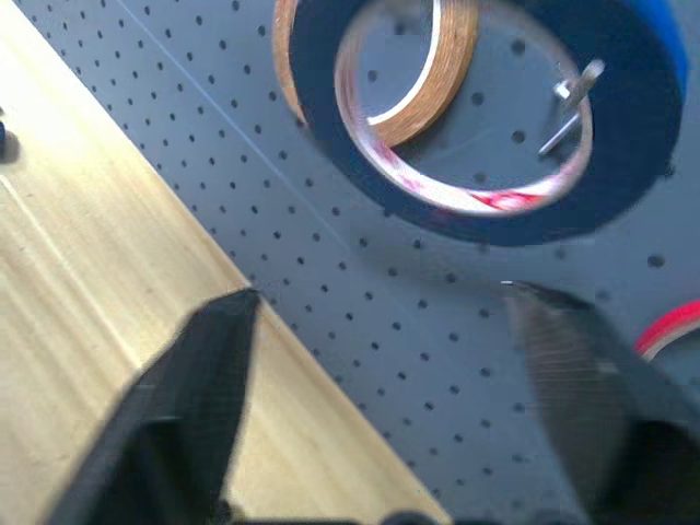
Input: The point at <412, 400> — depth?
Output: approximately 11.5 inches
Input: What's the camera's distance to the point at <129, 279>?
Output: approximately 11.5 inches
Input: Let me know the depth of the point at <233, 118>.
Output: approximately 11.2 inches
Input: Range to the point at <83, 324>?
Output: approximately 10.4 inches
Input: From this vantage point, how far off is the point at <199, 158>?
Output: approximately 12.6 inches
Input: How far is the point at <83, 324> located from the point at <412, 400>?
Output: approximately 8.5 inches
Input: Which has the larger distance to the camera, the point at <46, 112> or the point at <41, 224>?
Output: the point at <46, 112>
